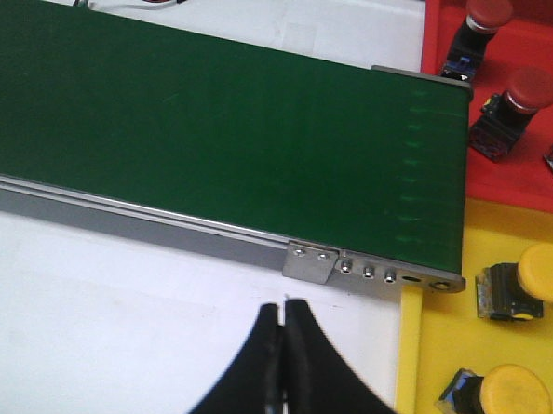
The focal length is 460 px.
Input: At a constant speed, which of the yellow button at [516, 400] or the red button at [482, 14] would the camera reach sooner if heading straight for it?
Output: the yellow button
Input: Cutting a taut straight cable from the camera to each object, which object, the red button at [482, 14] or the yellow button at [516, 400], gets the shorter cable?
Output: the yellow button
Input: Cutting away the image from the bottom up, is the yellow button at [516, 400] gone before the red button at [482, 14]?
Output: yes
